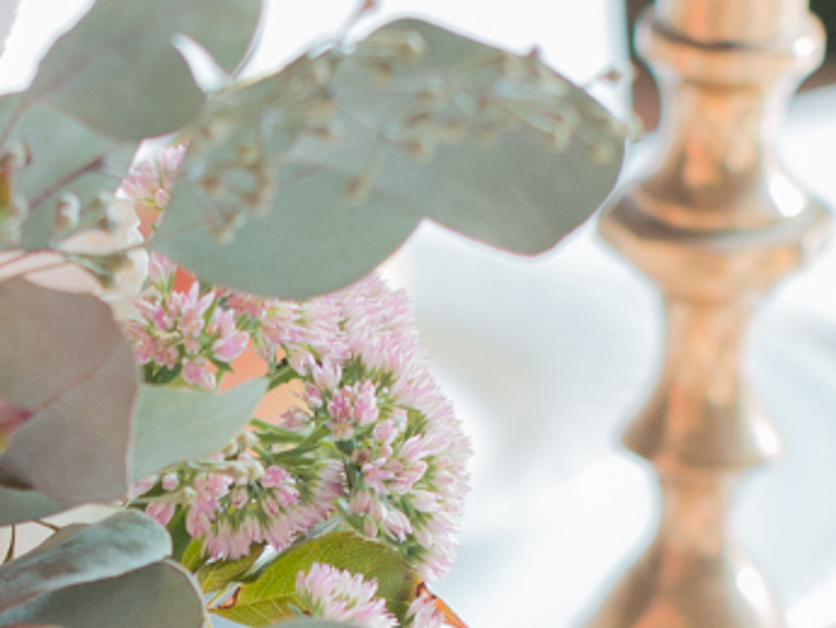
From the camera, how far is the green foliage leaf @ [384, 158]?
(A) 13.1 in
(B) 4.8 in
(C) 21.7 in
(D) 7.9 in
(C) 21.7 in
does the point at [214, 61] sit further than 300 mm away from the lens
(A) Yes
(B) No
(A) Yes
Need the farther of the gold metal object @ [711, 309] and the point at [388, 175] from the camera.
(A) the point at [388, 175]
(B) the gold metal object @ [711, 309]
(B) the gold metal object @ [711, 309]
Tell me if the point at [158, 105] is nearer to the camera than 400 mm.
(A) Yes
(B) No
(B) No
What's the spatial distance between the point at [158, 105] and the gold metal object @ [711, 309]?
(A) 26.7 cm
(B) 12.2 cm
(A) 26.7 cm
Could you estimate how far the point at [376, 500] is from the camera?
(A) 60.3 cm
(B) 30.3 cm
(A) 60.3 cm
